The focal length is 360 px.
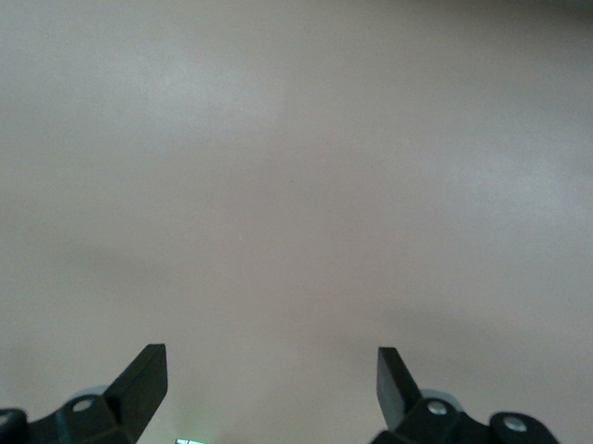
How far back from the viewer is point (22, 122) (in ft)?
1.97

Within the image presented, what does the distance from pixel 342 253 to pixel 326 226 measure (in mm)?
52

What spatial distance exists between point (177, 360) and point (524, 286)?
59.8 cm

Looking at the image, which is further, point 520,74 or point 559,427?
point 559,427

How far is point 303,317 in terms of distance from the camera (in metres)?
0.61

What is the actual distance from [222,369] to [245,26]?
56.9 cm

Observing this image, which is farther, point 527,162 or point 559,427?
point 559,427

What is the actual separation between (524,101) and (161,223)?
612 mm

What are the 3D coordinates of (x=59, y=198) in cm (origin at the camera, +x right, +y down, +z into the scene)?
(-40.2, -4.0, 60.9)

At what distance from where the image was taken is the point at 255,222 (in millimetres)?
594

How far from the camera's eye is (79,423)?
9.9cm

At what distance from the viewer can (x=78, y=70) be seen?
585 millimetres

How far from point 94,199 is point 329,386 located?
51.3cm

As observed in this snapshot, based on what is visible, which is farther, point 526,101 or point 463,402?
point 463,402

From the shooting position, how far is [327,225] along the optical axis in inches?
23.12

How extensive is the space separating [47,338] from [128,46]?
1.719ft

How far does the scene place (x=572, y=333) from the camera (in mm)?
581

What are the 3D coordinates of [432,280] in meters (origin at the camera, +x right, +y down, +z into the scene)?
(0.223, 0.097, 0.586)

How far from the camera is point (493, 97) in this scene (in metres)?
0.55

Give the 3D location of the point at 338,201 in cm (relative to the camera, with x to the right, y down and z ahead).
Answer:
(6.8, -3.4, 58.2)

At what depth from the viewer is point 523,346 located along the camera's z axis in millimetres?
588
